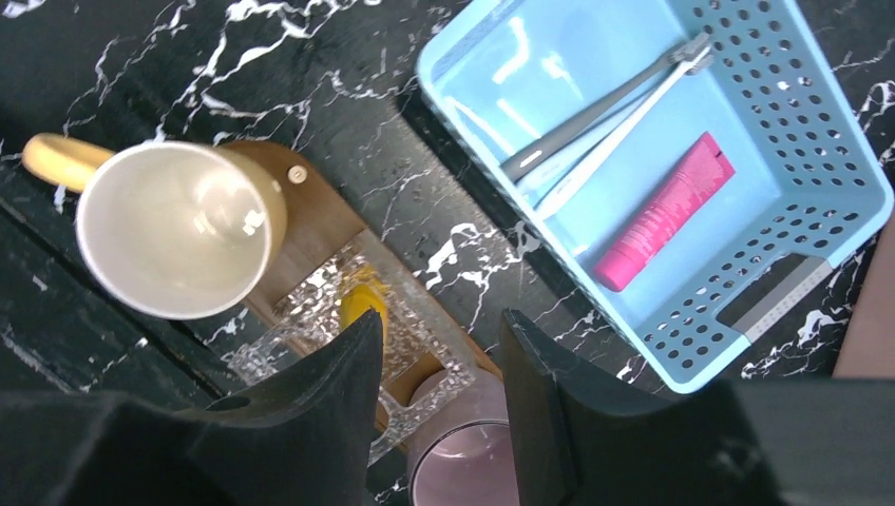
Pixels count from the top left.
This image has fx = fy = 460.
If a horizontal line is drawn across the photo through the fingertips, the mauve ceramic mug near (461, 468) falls below it.
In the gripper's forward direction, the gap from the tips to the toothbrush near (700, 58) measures 10.0 inches.
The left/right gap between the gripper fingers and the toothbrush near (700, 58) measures 8.0 inches to the right.
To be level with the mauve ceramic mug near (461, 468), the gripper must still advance 0.6 inches.
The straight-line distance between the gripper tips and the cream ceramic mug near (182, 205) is 7.8 inches.
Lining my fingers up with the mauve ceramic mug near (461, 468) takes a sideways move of 0.7 inches to the right.
